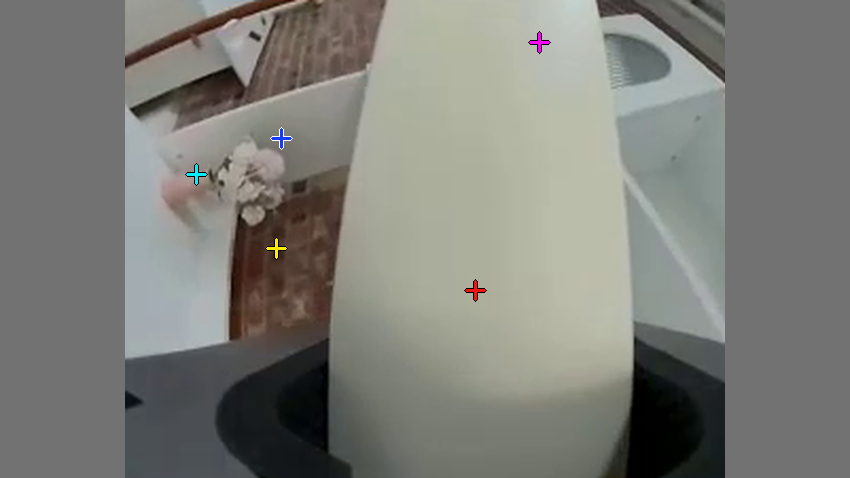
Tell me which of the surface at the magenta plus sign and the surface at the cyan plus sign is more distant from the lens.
The surface at the cyan plus sign
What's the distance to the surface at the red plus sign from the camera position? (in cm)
~6.4 cm
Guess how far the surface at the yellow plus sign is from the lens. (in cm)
~80.5 cm
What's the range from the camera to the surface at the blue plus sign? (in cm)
~66.4 cm
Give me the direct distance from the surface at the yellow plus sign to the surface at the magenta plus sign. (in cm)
~84.5 cm
